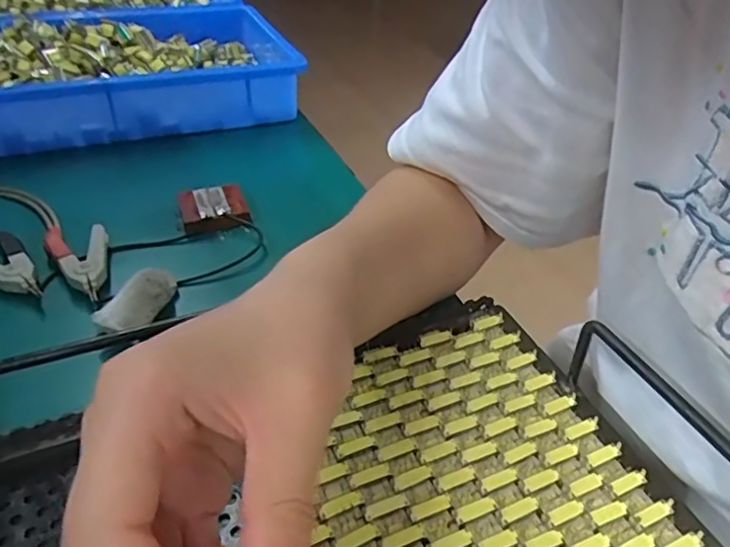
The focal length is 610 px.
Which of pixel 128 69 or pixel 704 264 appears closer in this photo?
pixel 704 264

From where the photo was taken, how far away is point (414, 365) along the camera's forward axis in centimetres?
32.4

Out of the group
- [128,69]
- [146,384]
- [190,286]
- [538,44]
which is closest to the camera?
[146,384]

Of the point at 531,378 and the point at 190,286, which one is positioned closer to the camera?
the point at 531,378

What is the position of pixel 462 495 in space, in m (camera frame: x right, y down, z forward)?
(0.043, 0.097, 0.264)

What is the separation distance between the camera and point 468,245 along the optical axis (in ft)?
1.229

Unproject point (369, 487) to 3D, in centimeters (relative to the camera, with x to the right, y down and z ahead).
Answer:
(0.2, 9.4, 26.7)

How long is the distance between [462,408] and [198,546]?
151 millimetres

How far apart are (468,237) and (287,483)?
0.760ft

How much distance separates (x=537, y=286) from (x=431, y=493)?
0.472 metres

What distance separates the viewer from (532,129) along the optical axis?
0.306 metres

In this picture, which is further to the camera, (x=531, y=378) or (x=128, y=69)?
(x=128, y=69)

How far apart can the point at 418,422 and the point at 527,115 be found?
0.163m

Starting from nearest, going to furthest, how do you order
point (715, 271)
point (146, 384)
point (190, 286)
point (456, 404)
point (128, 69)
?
point (146, 384) → point (715, 271) → point (456, 404) → point (190, 286) → point (128, 69)

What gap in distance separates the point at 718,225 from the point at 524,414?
12.5cm

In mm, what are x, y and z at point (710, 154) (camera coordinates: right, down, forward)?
(139, -48, 236)

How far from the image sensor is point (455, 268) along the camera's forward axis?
1.203 feet

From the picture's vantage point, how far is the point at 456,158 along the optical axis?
0.348 m

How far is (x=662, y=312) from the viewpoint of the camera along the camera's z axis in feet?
1.013

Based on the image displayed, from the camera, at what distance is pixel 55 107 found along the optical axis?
547 millimetres

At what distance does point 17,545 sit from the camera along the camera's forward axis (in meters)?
0.262

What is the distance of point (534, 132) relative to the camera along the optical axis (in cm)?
30.6

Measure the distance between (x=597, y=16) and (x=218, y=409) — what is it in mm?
215
